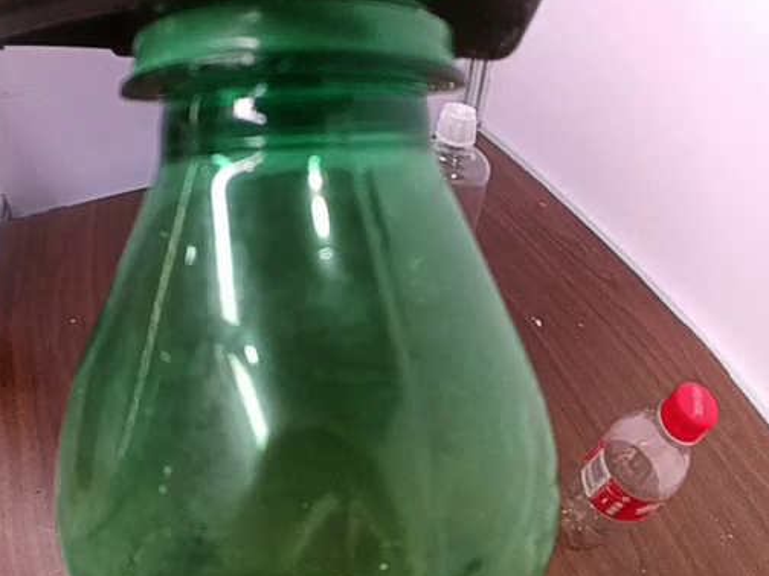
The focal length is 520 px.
- To give the white cap at [460, 118] more sideways clearance from the short bottle at [635, 468], which way should the white cap at [460, 118] be slid in the image, left or right?
= left
- Going to the short bottle at [635, 468] after the bulging green bottle at [310, 456], would the gripper head right or left?
= right
- Scanning the photo from top to bottom, which of the white cap at [460, 118] or the red label at [601, 489] would you reach first?
= the white cap
- Which sideways error, right or left from the camera's view, does the gripper have when the red label at [601, 489] is the reference?
= left
- If the bulging green bottle at [310, 456] is ranked as less distant from the camera than the short bottle at [635, 468], is that ranking correct or wrong?
= correct
